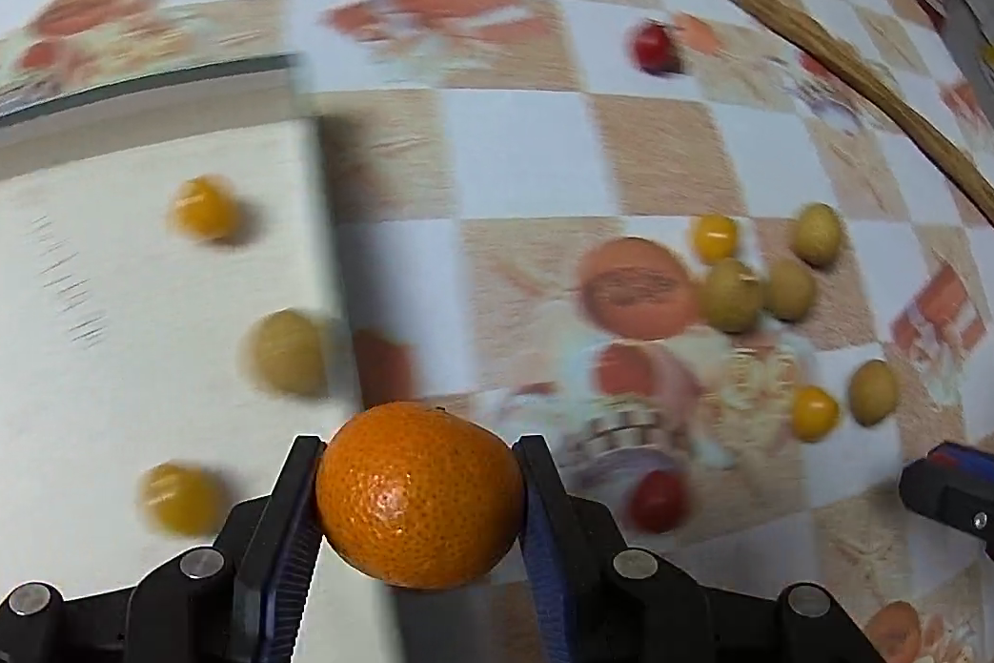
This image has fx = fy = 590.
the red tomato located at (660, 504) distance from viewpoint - 17cm
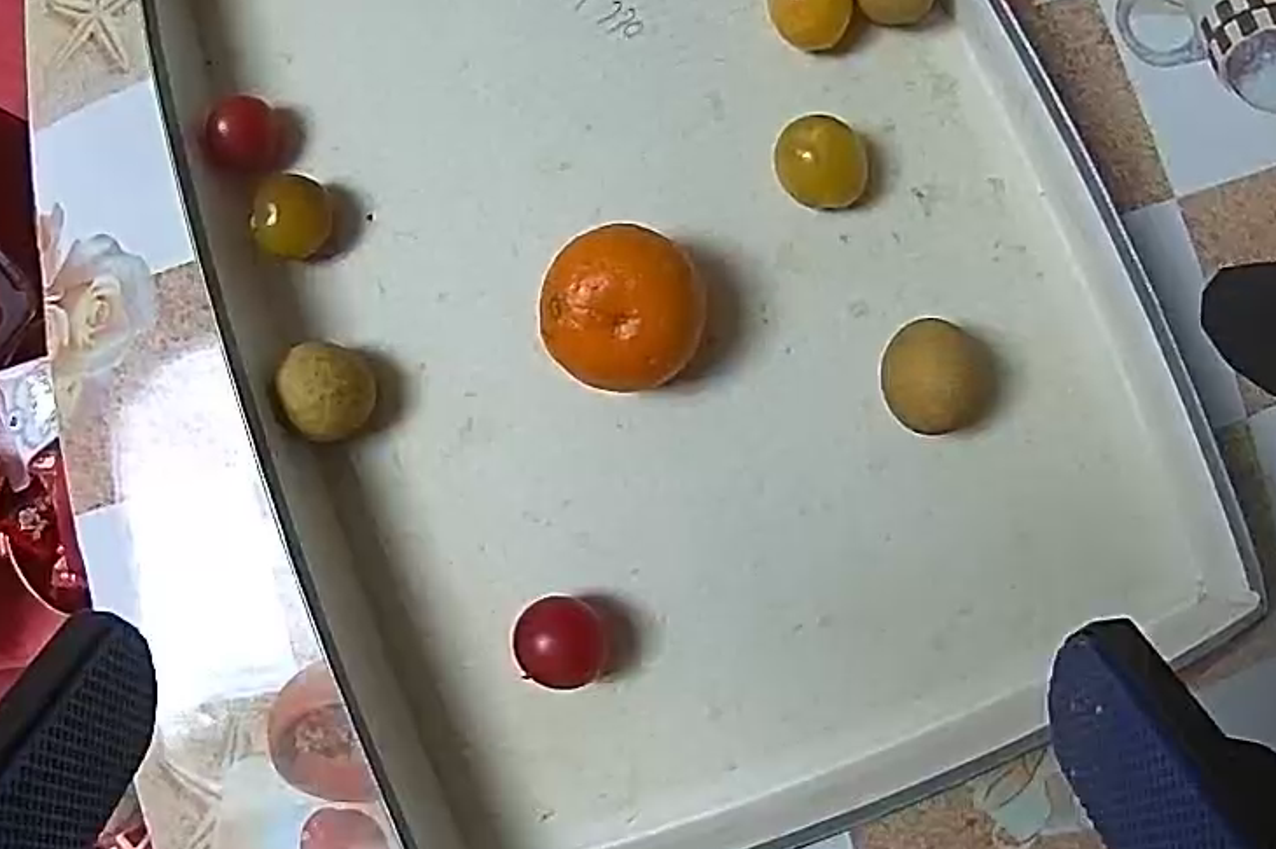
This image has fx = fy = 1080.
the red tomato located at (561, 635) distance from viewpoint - 24cm
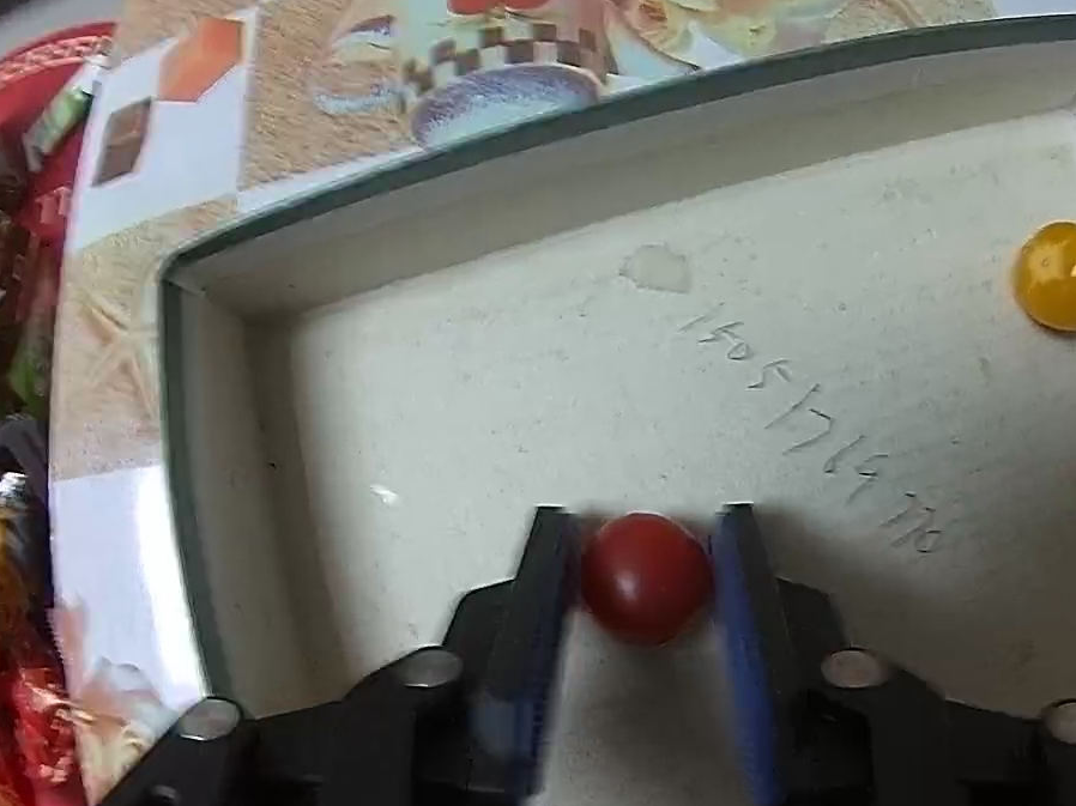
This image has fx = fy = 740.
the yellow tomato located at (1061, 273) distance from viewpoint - 13cm
